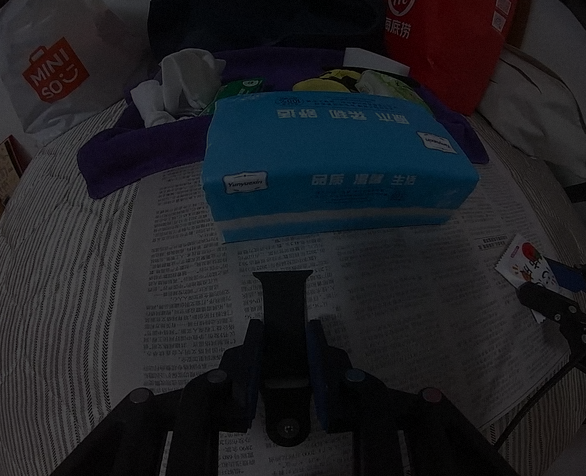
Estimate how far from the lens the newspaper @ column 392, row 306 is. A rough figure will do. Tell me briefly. 130 millimetres from the camera.
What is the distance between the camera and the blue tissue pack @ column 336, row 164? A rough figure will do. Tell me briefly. Roughly 111 millimetres from the viewpoint.
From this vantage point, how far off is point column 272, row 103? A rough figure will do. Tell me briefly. 134 millimetres.
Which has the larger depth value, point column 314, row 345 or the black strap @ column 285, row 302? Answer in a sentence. The farther one is the black strap @ column 285, row 302.
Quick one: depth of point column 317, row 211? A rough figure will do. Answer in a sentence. The depth is 135 millimetres.
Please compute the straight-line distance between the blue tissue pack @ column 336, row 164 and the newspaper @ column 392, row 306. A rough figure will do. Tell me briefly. Roughly 81 millimetres in a straight line.
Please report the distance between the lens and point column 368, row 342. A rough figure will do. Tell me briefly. About 118 millimetres from the camera.
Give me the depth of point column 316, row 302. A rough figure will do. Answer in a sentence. The depth is 131 millimetres.
